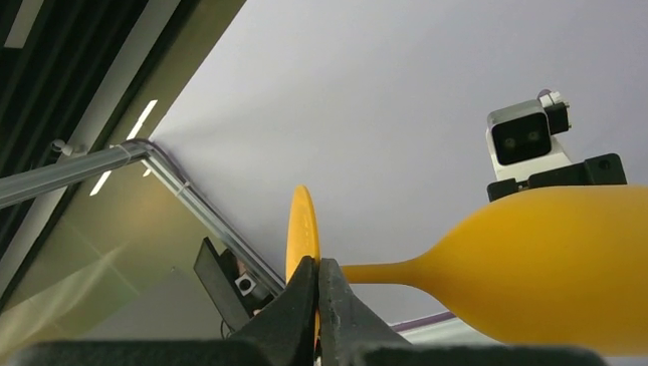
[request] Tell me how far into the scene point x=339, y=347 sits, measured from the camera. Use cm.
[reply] Approx. 7 centimeters
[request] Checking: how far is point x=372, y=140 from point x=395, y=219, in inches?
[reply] Approx. 6 inches
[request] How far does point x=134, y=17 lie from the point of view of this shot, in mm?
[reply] Approx. 2392 millimeters
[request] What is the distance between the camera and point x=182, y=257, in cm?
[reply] Approx. 299 centimeters
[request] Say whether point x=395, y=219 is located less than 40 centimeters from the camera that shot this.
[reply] No
